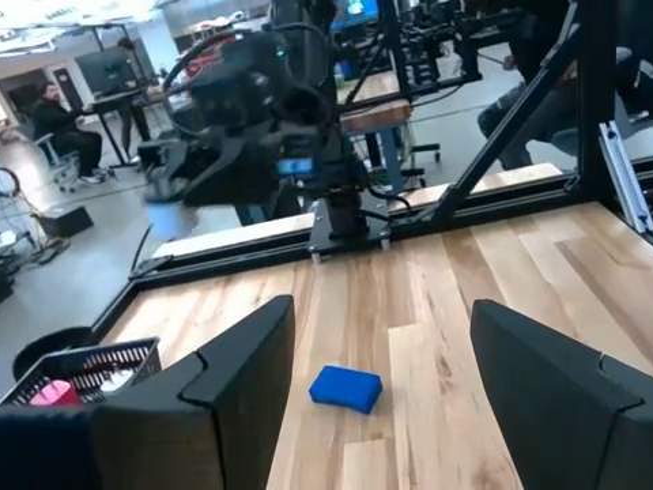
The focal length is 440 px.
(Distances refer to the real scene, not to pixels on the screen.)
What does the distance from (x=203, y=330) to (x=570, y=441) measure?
0.565 metres

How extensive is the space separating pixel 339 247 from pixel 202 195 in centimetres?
34.5

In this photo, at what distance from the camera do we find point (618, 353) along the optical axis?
372 mm

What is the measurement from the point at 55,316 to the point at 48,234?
1.540 meters

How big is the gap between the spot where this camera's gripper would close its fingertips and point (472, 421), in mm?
295

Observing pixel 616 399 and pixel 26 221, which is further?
pixel 26 221

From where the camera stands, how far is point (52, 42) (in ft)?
13.993

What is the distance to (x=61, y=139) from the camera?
446.4 cm

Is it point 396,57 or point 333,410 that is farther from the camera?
point 396,57

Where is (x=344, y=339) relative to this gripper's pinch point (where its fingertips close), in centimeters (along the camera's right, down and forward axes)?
(0.6, 8.6, 38.5)

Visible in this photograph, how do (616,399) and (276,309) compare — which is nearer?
(616,399)

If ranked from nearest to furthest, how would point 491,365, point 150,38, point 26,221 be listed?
point 491,365, point 26,221, point 150,38

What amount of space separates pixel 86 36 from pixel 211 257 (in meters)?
4.600

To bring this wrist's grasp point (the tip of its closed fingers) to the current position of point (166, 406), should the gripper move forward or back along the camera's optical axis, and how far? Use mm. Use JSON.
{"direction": "back", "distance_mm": 49}

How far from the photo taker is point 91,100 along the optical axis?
14.739ft

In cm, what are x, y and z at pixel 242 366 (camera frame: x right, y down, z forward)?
(-1.3, 2.0, 7.1)

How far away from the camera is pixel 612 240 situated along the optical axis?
519mm

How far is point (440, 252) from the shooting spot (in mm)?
603

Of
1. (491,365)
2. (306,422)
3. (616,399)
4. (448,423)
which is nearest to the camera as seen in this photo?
(616,399)

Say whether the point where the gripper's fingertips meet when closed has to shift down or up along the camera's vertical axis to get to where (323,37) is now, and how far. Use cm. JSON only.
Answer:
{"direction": "up", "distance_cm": 28.1}

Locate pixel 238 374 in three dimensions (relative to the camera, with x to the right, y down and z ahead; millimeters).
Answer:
(-13, 20, 68)

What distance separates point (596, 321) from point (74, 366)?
56.9cm

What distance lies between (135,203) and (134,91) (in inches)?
44.57

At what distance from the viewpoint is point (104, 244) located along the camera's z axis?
372.9 centimetres

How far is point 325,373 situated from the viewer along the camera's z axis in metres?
0.426

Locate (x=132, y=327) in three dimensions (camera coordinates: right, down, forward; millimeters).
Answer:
(-278, 119, 644)

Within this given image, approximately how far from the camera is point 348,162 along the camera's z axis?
61.6 cm
